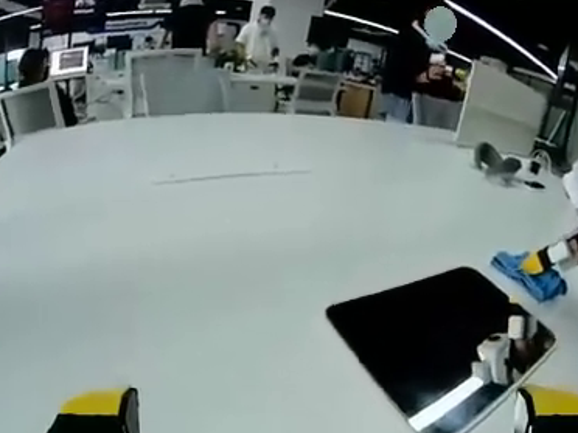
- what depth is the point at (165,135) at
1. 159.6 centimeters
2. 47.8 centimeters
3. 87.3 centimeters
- 3
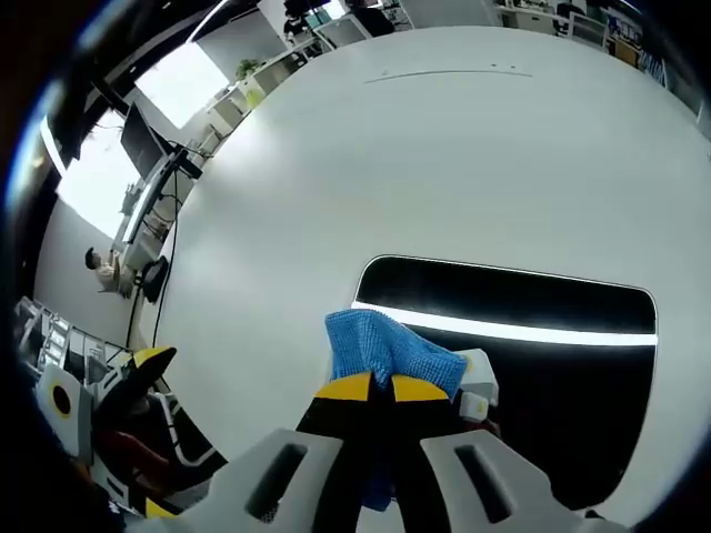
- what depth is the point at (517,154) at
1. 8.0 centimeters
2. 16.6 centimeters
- 2
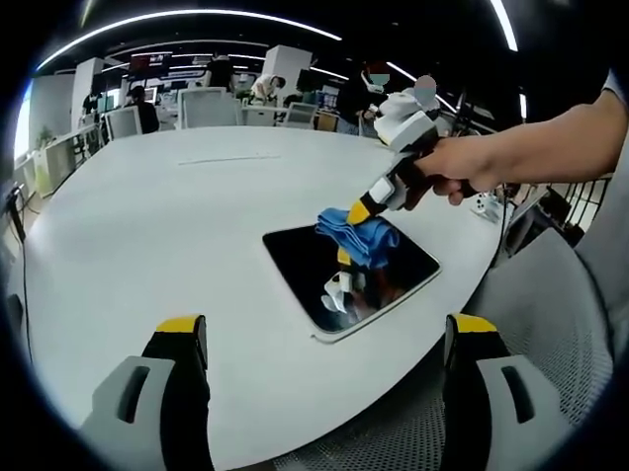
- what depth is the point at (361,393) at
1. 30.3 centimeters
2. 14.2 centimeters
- 2
